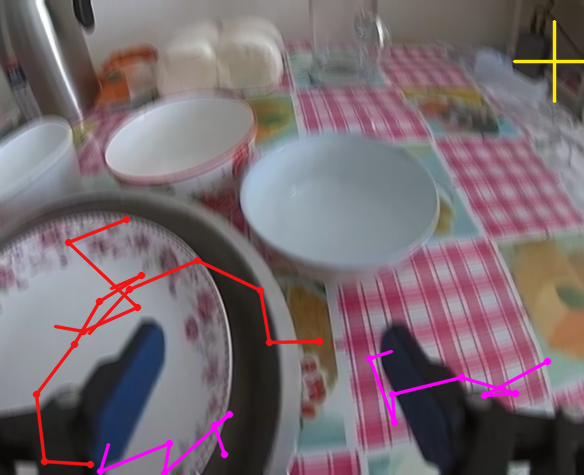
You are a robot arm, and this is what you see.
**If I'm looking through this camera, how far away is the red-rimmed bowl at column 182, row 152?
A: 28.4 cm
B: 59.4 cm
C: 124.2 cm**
A

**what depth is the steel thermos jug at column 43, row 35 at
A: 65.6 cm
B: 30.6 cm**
B

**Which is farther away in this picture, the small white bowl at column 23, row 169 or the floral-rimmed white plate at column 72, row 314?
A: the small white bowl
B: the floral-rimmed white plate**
A

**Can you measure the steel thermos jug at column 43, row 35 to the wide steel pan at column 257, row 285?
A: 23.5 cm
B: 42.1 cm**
B

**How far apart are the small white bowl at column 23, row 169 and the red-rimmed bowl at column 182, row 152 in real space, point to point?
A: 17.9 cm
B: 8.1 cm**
A

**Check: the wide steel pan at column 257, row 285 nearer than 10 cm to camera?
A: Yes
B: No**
B

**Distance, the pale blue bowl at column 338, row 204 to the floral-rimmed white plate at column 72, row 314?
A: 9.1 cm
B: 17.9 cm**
B

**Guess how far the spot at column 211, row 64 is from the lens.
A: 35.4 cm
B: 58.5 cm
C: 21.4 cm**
A

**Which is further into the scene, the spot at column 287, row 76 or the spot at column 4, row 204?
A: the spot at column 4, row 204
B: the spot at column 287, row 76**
B

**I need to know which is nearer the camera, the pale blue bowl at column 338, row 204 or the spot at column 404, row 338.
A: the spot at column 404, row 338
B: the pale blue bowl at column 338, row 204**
A

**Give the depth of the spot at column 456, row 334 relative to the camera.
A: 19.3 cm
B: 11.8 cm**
A

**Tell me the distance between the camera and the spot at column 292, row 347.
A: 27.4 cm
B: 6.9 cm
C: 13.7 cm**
C

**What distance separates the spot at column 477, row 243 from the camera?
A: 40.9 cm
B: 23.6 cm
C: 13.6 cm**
B

